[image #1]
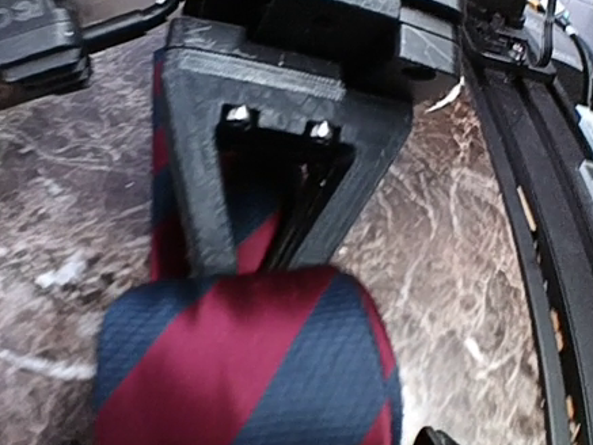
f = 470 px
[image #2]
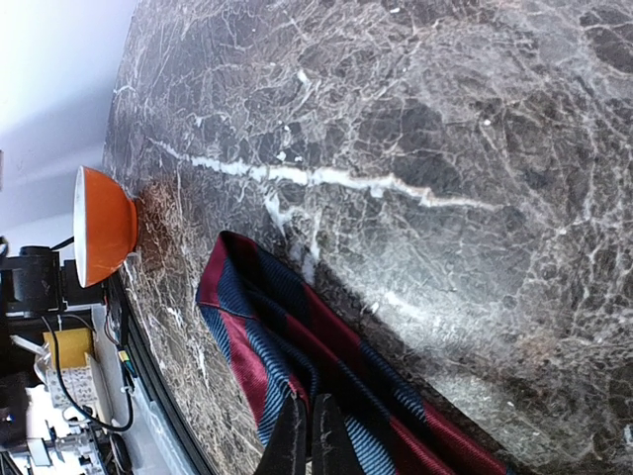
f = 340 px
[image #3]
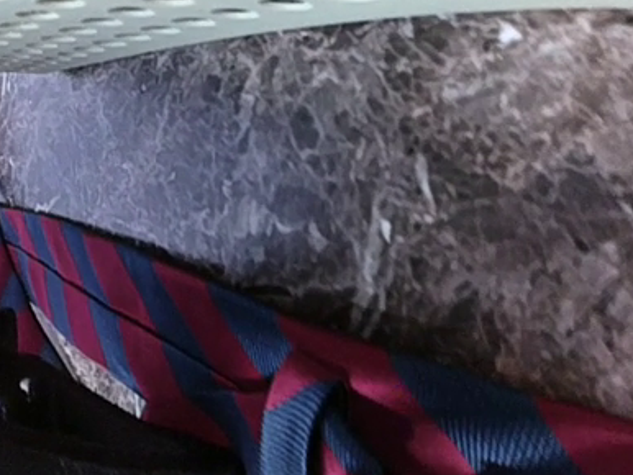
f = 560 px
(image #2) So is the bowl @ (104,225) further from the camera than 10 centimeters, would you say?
Yes.
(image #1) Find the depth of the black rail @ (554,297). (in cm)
Close to 17.4 centimeters.
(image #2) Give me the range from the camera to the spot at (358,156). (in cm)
I'd estimate 10.7 centimeters.
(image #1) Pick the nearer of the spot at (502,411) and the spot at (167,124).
The spot at (167,124) is closer.
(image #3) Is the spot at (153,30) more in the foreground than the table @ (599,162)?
No.
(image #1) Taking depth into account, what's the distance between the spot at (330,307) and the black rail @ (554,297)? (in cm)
Close to 13.3 centimeters.
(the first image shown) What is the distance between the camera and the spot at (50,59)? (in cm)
The camera is 10.2 centimeters from the spot at (50,59).
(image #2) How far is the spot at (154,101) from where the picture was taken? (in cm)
Somewhere near 26.4 centimeters.
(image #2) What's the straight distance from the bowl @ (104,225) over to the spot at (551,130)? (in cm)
Looks like 30.3 centimeters.
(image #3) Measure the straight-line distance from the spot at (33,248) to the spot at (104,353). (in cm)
Somewhere around 9.1 centimeters.
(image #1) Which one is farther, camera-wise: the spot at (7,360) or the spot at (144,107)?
Farther: the spot at (144,107)
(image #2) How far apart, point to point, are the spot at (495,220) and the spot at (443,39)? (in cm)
5.4 centimeters
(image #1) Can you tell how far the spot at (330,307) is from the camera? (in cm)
The camera is 9.0 centimeters from the spot at (330,307).
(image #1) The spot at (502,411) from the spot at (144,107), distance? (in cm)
About 20.1 centimeters apart.
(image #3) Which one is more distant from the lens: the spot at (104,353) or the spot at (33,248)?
The spot at (33,248), it's more distant.
